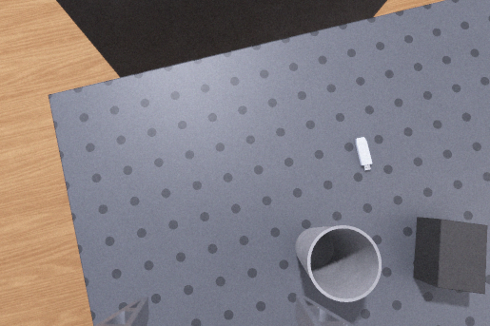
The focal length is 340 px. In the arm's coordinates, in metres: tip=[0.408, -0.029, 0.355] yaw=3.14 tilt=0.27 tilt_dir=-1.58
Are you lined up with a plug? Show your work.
Plug: pixel (363, 153)
Going straight down, the gripper lands at: (221, 230)
Gap right in the image ~ 0.187 m
Gap up in the image ~ 0.098 m
Image right, in the arm's axes = (cos(yaw), sin(yaw)) = (cos(3.14), sin(3.14)) = (-1.000, 0.002)
Image up, in the arm's axes = (-sin(yaw), cos(yaw)) = (-0.002, -1.000)
Move = gap right * image right + gap up * image up = 0.187 * (-1.000, 0.002) + 0.098 * (-0.002, -1.000) = (-0.187, -0.098) m
Target = tip + move = (0.408, -0.029) + (-0.187, -0.098) = (0.221, -0.127) m
Length of the move = sqrt((-0.187)**2 + (-0.098)**2) = 0.211 m
Lined up (within 0.02 m)? 0.211 >= 0.02, so no
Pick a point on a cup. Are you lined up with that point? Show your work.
Cup: pixel (340, 261)
Going straight down, the gripper lands at: (221, 230)
Gap right in the image ~ 0.142 m
Gap up in the image ~ -0.035 m
Image right, in the arm's axes = (cos(yaw), sin(yaw)) = (cos(3.14), sin(3.14)) = (-1.000, 0.002)
Image up, in the arm's axes = (-sin(yaw), cos(yaw)) = (-0.002, -1.000)
Move = gap right * image right + gap up * image up = 0.142 * (-1.000, 0.002) + (-0.035) * (-0.002, -1.000) = (-0.142, 0.035) m
Target = tip + move = (0.408, -0.029) + (-0.142, 0.035) = (0.266, 0.006) m
Length of the move = sqrt((-0.142)**2 + 0.035**2) = 0.146 m
Lined up (within 0.02 m)? 0.146 >= 0.02, so no
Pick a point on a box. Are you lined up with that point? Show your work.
Box: pixel (451, 254)
Going straight down, the gripper lands at: (221, 230)
Gap right in the image ~ 0.261 m
Gap up in the image ~ -0.024 m
Image right, in the arm's axes = (cos(yaw), sin(yaw)) = (cos(3.14), sin(3.14)) = (-1.000, 0.002)
Image up, in the arm's axes = (-sin(yaw), cos(yaw)) = (-0.002, -1.000)
Move = gap right * image right + gap up * image up = 0.261 * (-1.000, 0.002) + (-0.024) * (-0.002, -1.000) = (-0.261, 0.025) m
Target = tip + move = (0.408, -0.029) + (-0.261, 0.025) = (0.147, -0.004) m
Length of the move = sqrt((-0.261)**2 + 0.025**2) = 0.262 m
Lined up (within 0.02 m)? 0.262 >= 0.02, so no
